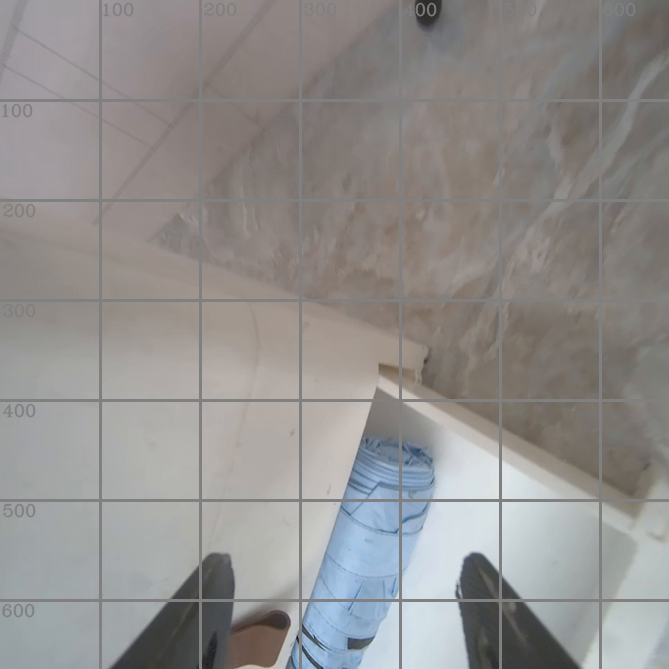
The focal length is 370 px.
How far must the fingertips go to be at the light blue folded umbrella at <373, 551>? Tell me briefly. Something like 12.1 cm.
